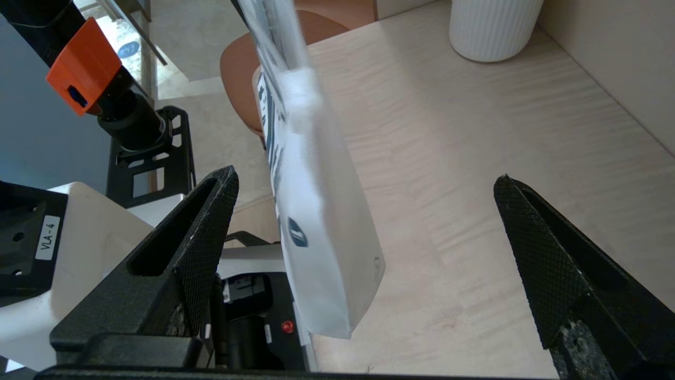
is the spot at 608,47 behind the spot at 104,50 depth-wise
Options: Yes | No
No
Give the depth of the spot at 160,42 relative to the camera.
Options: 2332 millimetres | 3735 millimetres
2332 millimetres
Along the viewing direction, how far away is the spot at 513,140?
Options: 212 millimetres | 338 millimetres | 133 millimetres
338 millimetres
